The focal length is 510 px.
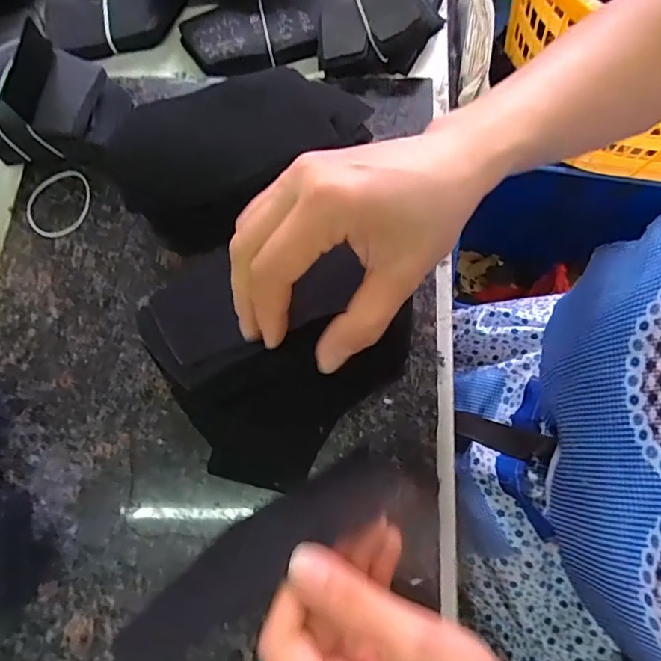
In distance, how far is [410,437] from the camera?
1.185ft

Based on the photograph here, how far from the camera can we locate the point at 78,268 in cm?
41.4

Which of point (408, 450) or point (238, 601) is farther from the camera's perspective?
point (408, 450)

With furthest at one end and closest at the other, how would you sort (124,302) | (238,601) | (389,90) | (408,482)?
(389,90) > (124,302) > (408,482) > (238,601)

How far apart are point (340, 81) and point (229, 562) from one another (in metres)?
0.402

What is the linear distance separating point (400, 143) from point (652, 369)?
163 millimetres

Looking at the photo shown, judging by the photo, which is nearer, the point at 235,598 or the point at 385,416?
the point at 235,598

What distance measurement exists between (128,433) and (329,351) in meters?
0.206

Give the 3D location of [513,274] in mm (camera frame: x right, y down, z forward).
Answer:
(373, -114, 1034)

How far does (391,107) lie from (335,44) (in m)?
0.073

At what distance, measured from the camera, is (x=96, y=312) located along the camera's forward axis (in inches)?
15.79

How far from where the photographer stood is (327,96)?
392 mm

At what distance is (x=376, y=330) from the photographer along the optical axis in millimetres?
242

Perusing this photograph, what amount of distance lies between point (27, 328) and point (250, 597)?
0.896ft

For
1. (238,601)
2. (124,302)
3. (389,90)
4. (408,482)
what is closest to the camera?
(238,601)

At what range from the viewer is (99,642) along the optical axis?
0.331 metres

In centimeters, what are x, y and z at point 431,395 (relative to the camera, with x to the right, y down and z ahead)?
(7.4, 4.8, 36.8)

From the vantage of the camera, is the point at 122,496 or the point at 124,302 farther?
the point at 124,302

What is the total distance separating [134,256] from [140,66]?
8.43 inches

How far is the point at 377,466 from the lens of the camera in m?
0.355

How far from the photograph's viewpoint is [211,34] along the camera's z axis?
478mm

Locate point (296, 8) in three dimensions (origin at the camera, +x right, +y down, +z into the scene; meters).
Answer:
(-0.033, -0.311, 0.490)

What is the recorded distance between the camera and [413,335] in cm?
38.4
